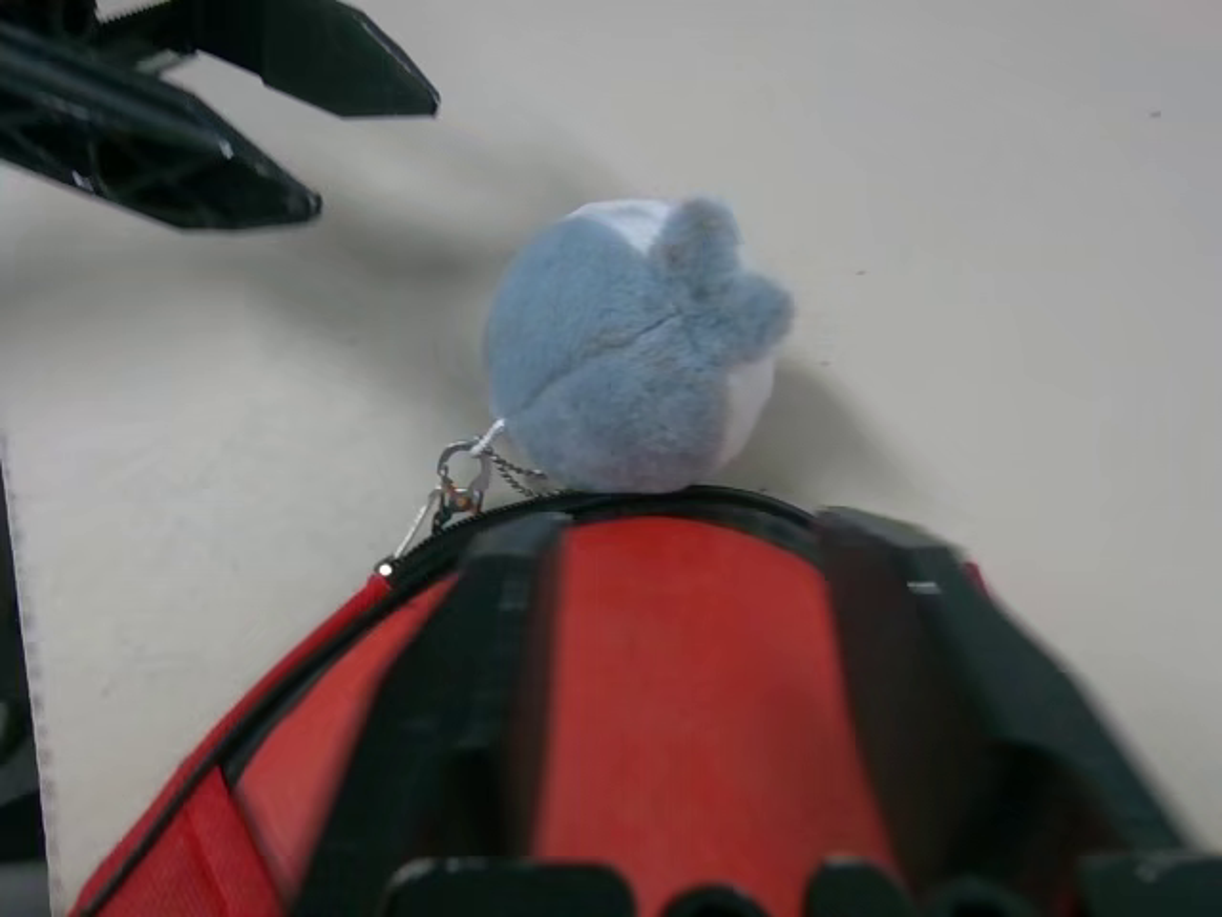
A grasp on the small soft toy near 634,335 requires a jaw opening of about 7.0 centimeters.
